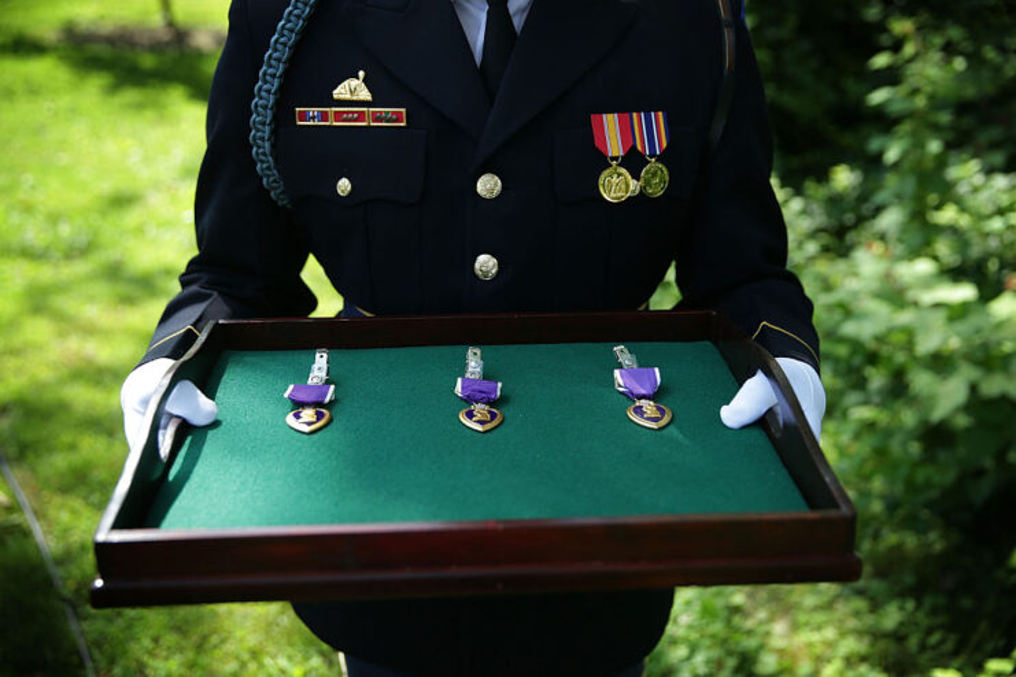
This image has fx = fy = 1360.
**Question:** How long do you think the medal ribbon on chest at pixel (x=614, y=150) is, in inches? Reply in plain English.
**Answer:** The span of the medal ribbon on chest at pixel (x=614, y=150) along its longest direction is 3.1 inches.

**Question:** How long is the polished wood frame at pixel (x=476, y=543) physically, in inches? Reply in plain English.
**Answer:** From one end to the other, the polished wood frame at pixel (x=476, y=543) is roughly 19.4 inches.

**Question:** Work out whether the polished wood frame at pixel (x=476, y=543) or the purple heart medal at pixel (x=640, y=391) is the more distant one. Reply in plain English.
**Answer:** Between the purple heart medal at pixel (x=640, y=391) and the polished wood frame at pixel (x=476, y=543), the one that lies farther from the camera is the purple heart medal.

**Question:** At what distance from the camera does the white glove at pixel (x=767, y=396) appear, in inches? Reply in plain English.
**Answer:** Judging by eye, the white glove at pixel (x=767, y=396) is 40.3 inches from the camera.

